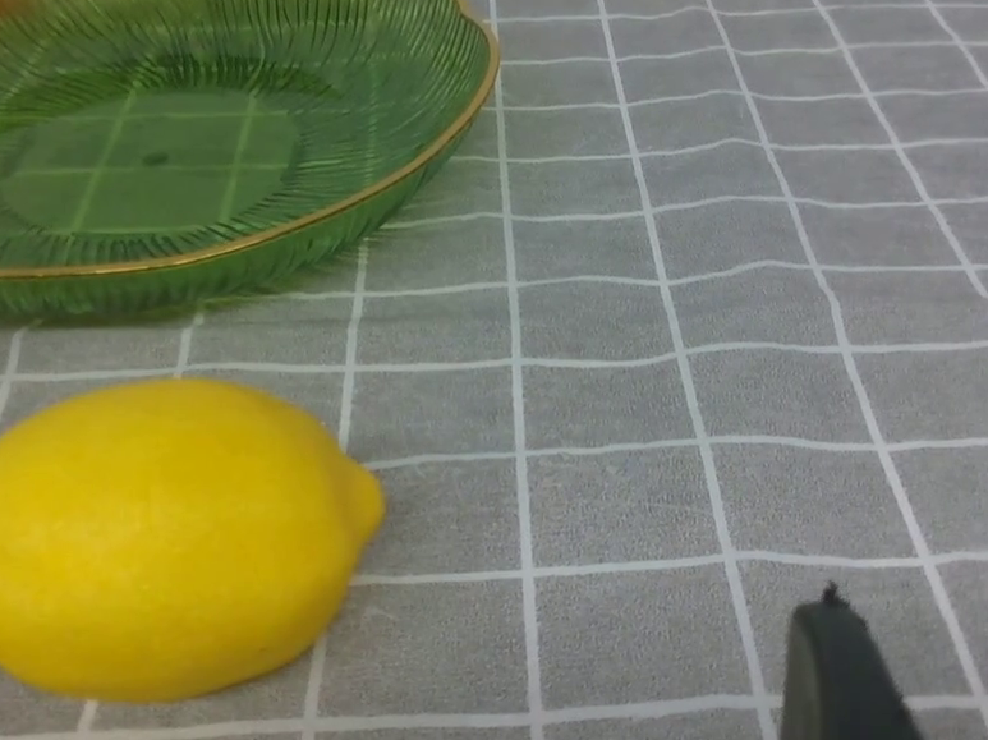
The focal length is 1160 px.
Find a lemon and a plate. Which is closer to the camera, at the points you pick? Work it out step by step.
Lemon: pixel (150, 532), depth ~ 21.6 cm
Plate: pixel (120, 120), depth ~ 43.9 cm
Compare the depths: 21.6 < 43.9
Closer: lemon
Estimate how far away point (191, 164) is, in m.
0.415
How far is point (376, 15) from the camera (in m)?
0.444
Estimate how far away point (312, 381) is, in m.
0.326
